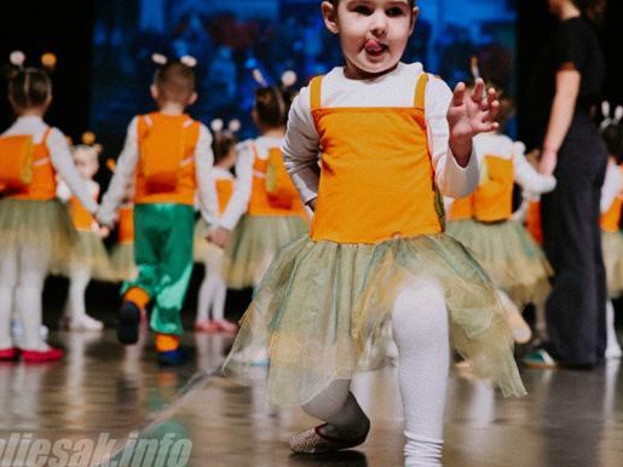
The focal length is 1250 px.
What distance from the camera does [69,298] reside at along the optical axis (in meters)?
6.17

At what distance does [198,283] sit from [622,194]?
13.2 ft

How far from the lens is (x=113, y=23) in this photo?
8108 millimetres

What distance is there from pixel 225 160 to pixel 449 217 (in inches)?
89.5

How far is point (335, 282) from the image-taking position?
7.57 feet

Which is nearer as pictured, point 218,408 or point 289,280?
point 289,280

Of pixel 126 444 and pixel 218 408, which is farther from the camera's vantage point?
pixel 218 408

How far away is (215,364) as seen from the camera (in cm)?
449

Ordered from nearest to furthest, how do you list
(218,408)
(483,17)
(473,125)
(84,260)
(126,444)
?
(473,125), (126,444), (218,408), (84,260), (483,17)

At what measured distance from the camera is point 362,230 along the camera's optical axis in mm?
2345

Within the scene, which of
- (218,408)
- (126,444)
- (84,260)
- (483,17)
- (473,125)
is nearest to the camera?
(473,125)

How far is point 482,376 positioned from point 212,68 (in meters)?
6.00

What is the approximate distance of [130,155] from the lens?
4575 millimetres

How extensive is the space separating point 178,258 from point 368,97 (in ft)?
7.37

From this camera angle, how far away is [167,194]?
4.54 meters

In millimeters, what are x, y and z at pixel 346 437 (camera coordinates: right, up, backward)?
(74, -430, -2640)

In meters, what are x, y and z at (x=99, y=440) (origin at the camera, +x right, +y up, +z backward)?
(-0.47, -0.46, -2.77)

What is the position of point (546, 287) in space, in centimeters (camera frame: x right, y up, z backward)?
(98, -22, -519)

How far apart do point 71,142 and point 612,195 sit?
400cm

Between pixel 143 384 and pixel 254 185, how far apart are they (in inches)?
55.4

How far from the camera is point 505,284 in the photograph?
4.66 meters

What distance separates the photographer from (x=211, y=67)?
26.4ft

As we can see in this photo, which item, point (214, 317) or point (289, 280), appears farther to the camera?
point (214, 317)
